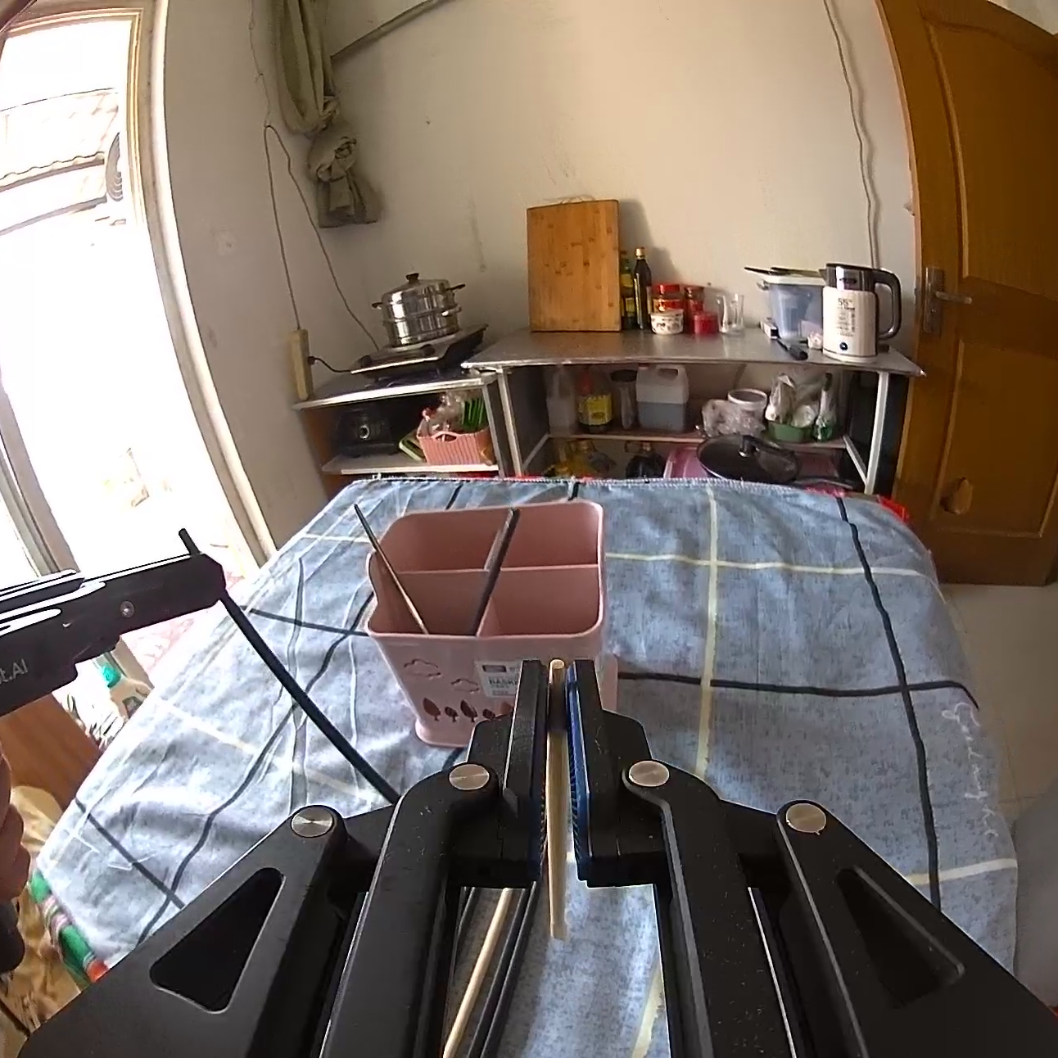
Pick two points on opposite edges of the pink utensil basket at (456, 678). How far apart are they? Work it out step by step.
Actual span ≈ 15.1 cm
Edges: (371, 635), (604, 615)
Span in the image = sqrt((604 - 371)^2 + (635 - 615)^2) = 234 px
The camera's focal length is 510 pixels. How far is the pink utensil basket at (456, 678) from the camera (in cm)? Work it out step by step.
Distance from the camera = focal length * actual span / span in the image = 510 * 15.1 / 234 = 32.9 cm
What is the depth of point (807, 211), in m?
1.135
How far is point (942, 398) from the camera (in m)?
1.017
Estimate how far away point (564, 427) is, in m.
1.642
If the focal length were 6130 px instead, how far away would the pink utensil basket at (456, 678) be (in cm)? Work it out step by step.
Distance from the camera = focal length * actual span / span in the image = 6130 * 15.1 / 234 = 395.6 cm
